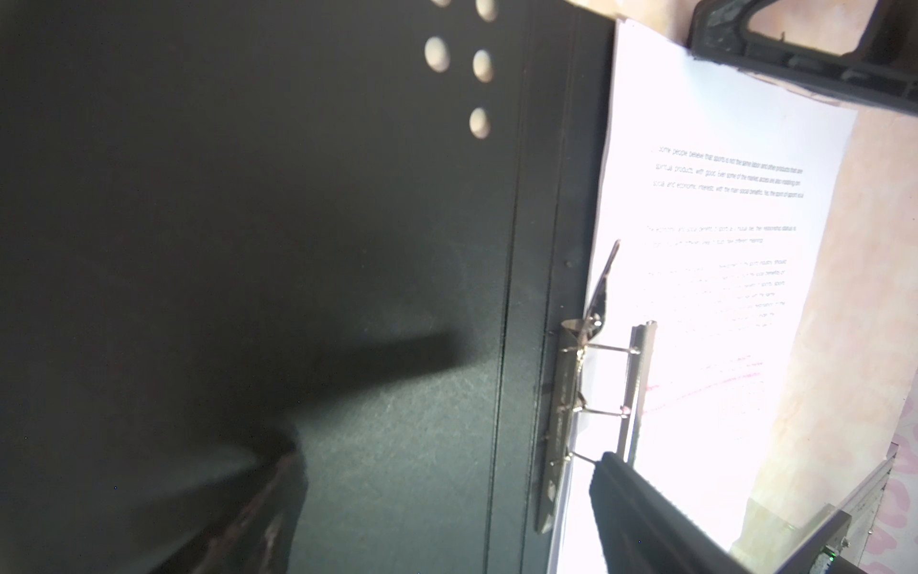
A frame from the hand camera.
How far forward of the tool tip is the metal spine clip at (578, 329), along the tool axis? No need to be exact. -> About 4 cm
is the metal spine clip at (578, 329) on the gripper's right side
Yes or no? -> Yes
